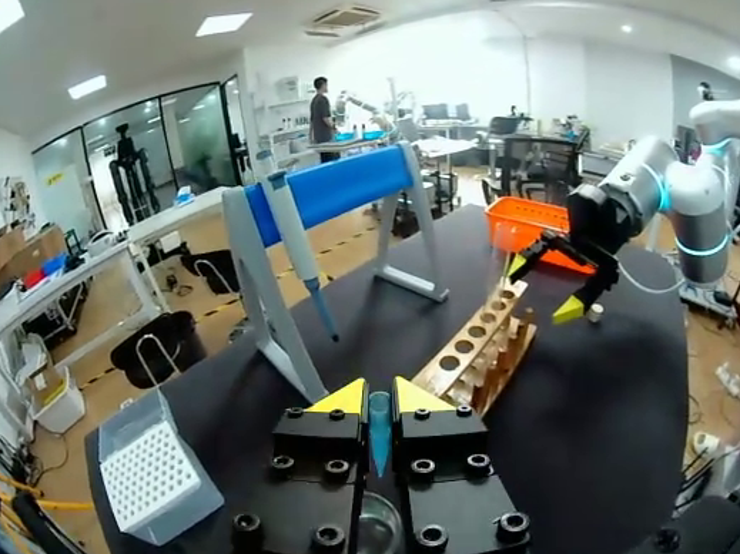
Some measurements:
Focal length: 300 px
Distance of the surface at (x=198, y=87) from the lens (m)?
4.16
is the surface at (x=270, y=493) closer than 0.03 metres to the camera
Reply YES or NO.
NO
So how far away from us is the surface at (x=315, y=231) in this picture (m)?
2.96
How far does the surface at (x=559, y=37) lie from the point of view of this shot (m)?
2.96
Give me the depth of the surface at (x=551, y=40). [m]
3.10
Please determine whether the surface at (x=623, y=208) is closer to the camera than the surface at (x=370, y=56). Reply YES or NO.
YES
